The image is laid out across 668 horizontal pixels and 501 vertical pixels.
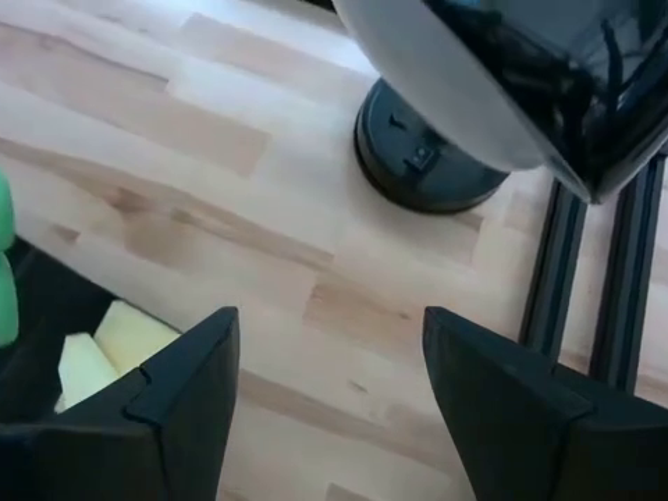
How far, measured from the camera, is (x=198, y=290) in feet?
1.04

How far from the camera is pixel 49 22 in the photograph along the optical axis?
367 millimetres

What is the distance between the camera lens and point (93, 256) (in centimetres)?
31.3

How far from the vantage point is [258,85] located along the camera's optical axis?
0.38 meters

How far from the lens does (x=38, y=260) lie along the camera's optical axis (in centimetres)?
21.8

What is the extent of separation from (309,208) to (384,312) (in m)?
0.10

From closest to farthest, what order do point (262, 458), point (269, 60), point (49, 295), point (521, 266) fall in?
1. point (49, 295)
2. point (262, 458)
3. point (521, 266)
4. point (269, 60)

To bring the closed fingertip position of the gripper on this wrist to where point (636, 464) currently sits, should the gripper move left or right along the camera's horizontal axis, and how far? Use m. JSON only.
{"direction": "right", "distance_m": 0.032}

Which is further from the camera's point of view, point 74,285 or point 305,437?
point 305,437

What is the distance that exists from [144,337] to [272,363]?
0.09 m

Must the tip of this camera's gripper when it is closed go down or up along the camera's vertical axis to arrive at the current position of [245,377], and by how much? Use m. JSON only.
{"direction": "down", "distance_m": 0.068}

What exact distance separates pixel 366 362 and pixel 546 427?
25.8cm

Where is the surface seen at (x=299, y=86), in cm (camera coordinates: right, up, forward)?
(-2.9, 13.8, 38.2)

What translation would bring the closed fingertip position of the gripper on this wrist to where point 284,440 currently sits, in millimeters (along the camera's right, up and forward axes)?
(-35, -106, 186)

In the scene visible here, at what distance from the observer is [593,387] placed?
70 millimetres

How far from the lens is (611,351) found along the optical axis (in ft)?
1.09

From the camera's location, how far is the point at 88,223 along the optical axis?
31.9cm

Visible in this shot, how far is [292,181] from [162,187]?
10.0cm

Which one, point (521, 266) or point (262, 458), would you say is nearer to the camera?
point (262, 458)

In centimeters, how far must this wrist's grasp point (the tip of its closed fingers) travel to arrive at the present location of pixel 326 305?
21.9

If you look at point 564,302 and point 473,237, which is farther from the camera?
point 473,237

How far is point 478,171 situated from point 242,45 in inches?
8.85

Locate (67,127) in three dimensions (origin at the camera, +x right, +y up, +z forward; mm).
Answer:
(-210, 97, 340)

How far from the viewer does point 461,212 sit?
363 mm

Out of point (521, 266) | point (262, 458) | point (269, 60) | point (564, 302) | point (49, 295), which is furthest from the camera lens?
point (269, 60)

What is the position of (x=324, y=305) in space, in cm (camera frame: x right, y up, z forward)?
(-0.7, -3.9, 32.7)

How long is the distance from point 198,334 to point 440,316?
52mm
